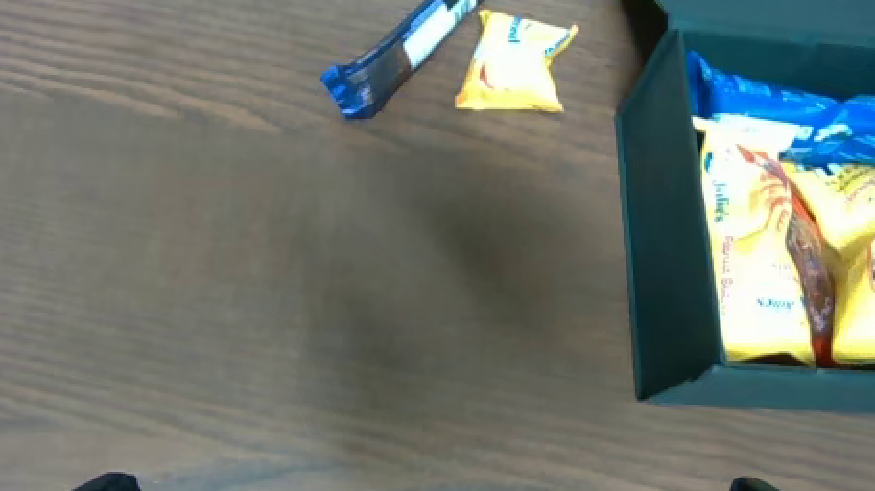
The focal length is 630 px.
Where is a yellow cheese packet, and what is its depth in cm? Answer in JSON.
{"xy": [509, 81], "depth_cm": 36.5}
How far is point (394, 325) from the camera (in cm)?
33.3
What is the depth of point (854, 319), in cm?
30.0
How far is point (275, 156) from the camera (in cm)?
36.1
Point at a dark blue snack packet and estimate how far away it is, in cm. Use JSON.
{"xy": [872, 129], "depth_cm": 32.8}
